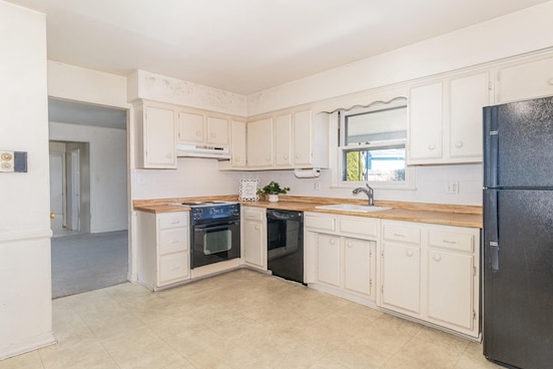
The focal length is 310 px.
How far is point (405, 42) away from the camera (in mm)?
2822

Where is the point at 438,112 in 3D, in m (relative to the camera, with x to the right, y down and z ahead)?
(1.46, -0.64, 2.69)

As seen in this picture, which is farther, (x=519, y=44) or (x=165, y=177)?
(x=165, y=177)

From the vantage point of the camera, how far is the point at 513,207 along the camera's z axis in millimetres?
1855

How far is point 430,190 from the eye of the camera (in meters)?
3.03

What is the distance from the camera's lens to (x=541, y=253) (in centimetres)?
176

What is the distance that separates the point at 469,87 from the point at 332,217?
169cm

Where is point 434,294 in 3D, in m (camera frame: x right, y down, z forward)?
(1.29, 0.90, 2.43)

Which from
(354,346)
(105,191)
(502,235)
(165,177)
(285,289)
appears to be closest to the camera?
(502,235)

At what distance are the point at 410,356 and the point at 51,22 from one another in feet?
12.3

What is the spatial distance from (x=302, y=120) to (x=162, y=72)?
1.75m

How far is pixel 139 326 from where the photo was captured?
267 cm

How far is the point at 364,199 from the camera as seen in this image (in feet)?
11.8

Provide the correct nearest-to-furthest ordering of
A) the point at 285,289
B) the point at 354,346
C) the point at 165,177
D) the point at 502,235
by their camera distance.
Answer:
the point at 502,235, the point at 354,346, the point at 285,289, the point at 165,177

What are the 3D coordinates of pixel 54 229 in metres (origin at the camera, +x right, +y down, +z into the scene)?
(-5.54, 1.12, 7.92)

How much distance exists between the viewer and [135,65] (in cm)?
346

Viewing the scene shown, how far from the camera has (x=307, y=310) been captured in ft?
9.49

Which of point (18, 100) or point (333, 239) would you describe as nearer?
point (18, 100)

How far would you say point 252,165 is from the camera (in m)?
4.56

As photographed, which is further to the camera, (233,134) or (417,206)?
(233,134)

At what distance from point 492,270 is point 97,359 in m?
2.76

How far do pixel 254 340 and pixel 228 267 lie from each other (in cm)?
176

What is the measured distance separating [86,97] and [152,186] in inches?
48.2
